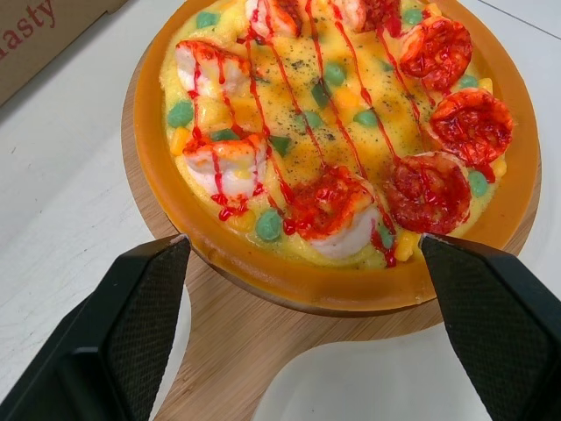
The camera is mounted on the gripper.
**Question:** At what distance from the camera does the pizza at (333, 115) appear?
**Answer:** Approx. 14.5 cm.

**Question:** Please report the distance between the lens and the peel at (262, 350).
**Answer:** Approx. 12.9 cm.

**Question:** Does the spot at (545, 36) or the spot at (511, 177) sit farther from the camera?
**Answer:** The spot at (545, 36).

**Question:** Work out how far the spot at (504, 53) is from the camera's viewpoint.
**Answer:** Approx. 16.4 cm.

**Question:** What depth does the camera see the spot at (226, 274) at?
**Answer:** Approx. 13.2 cm.

